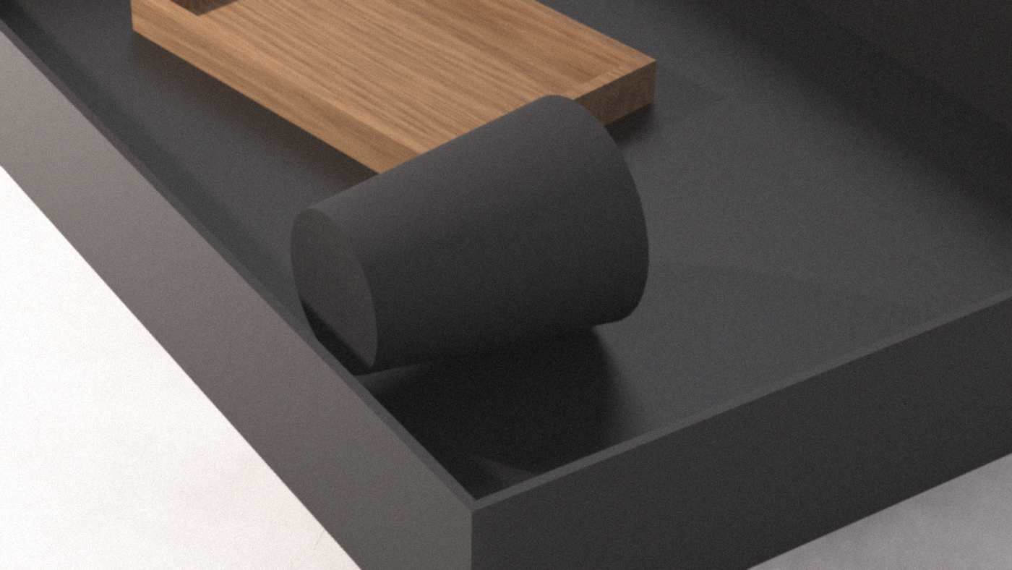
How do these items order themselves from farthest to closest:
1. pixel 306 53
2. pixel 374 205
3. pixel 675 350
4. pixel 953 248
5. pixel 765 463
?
pixel 306 53 → pixel 953 248 → pixel 675 350 → pixel 374 205 → pixel 765 463

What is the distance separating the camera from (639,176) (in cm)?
103.2

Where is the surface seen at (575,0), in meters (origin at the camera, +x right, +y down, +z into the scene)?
(0.034, -0.140, 1.167)

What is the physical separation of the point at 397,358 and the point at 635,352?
107 millimetres

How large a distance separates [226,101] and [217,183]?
7.0 centimetres

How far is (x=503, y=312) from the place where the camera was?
2.859 ft

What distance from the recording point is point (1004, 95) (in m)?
1.066

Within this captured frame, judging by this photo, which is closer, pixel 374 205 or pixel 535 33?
pixel 374 205

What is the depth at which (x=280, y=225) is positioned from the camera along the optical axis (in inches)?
39.14

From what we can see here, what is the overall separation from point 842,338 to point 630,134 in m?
0.172

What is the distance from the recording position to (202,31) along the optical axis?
1090 millimetres

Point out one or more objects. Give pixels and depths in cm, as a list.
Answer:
- cup [476,244]: 85.9 cm

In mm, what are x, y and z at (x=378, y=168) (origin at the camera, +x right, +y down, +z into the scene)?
(-55, -50, 1029)

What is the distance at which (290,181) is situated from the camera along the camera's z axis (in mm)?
1023

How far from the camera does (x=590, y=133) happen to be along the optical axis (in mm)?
886

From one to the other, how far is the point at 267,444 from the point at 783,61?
0.374m

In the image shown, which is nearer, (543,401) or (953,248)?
(543,401)

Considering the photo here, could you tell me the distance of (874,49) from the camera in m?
1.131
